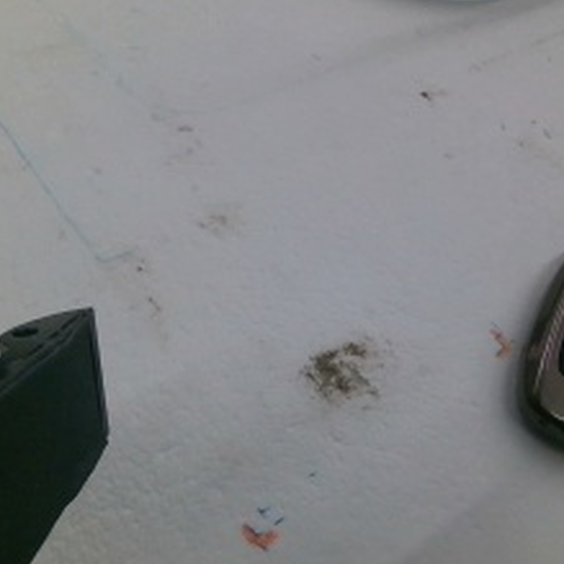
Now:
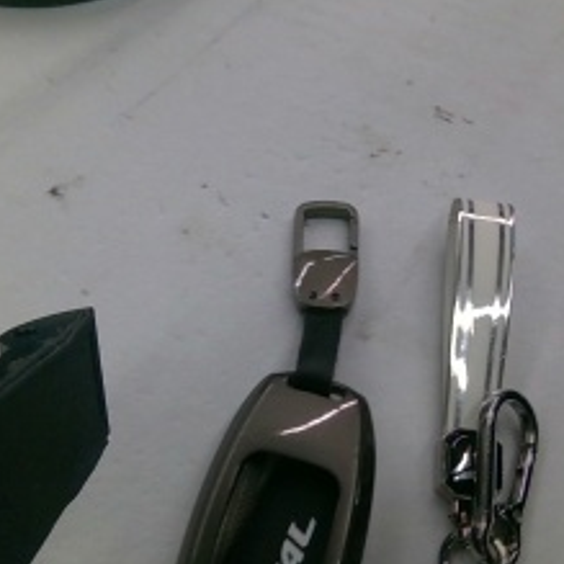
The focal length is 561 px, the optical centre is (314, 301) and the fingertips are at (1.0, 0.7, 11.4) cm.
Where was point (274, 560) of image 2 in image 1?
out of view
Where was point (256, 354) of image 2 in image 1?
out of view
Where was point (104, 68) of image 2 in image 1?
[458, 35]
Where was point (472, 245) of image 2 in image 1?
out of view
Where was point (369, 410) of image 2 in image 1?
out of view
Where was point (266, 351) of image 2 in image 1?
out of view
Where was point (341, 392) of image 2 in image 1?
out of view
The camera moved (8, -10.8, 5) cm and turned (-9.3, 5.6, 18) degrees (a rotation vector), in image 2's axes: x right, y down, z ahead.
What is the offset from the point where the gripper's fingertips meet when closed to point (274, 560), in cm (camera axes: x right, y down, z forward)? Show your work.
Same point in image 1: out of view, so can't triangulate
Depth ≈ 12.8 cm
Right of the camera = (x − centre x) × depth ÷ focal length = (274 − 314) × 12.8 ÷ 561 = -0.9 cm
Down from the camera = (y − centre y) × depth ÷ focal length = (560 − 301) × 12.8 ÷ 561 = 5.9 cm
Offset = (right, down, depth) − fingertips = (-0.9, 5.9, 12.8) − (1.0, 0.7, 11.4) = (-1.9, 5.2, 1.4) cm
Between the fingers? no
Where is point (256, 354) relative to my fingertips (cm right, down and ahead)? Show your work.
Same point in image 1: out of view, so can't triangulate
Depth ≈ 16.9 cm
Right of the camera = (x − centre x) × depth ÷ focal length = (256 − 314) × 16.9 ÷ 561 = -1.7 cm
Down from the camera = (y − centre y) × depth ÷ focal length = (354 − 301) × 16.9 ÷ 561 = 1.6 cm
Offset = (right, down, depth) − fingertips = (-1.7, 1.6, 16.9) − (1.0, 0.7, 11.4) = (-2.7, 0.9, 5.5) cm
Between the fingers? no
